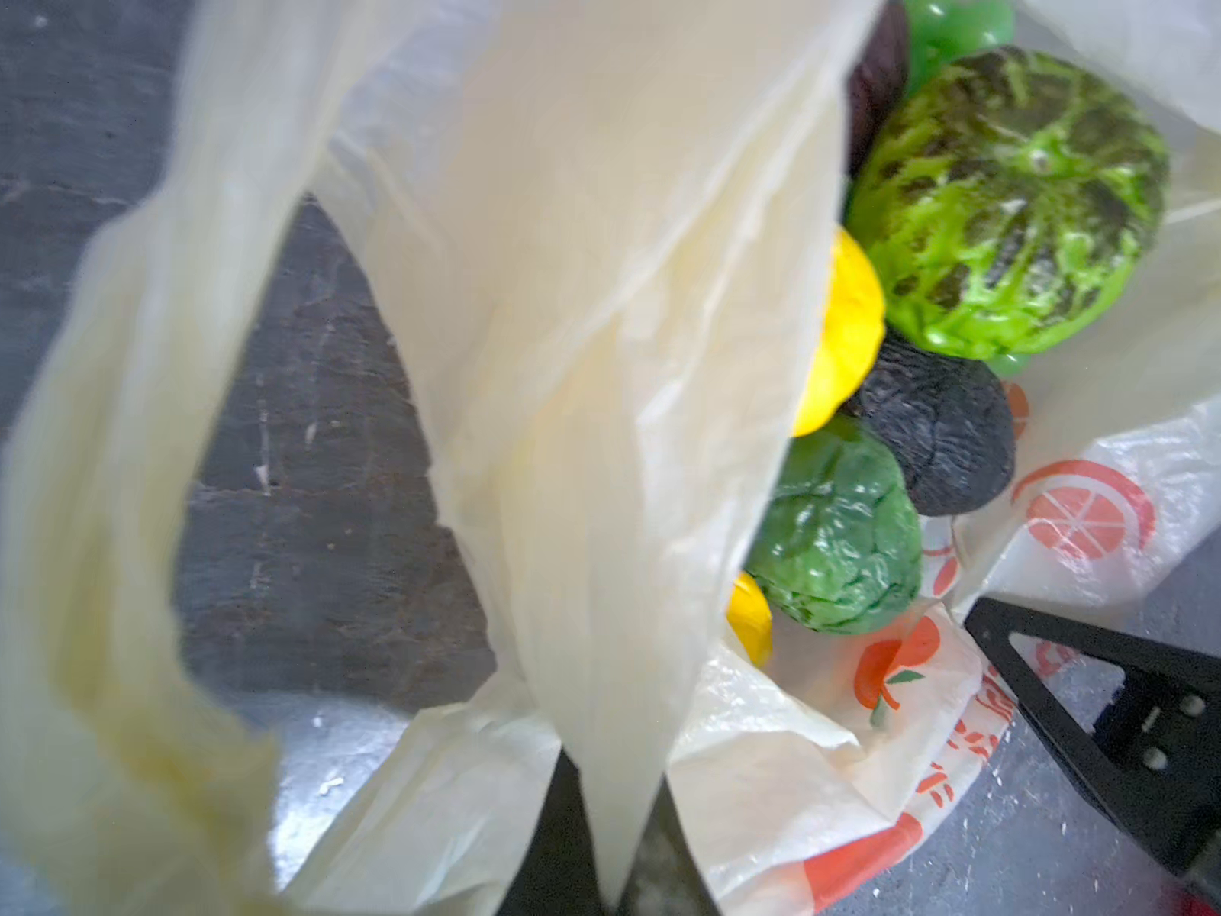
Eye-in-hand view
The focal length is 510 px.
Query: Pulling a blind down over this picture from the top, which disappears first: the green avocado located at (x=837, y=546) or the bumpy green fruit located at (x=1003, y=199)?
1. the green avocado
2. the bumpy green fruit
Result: 2
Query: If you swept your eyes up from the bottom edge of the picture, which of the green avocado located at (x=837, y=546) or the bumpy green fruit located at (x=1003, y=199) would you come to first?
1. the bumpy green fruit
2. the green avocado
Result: 2
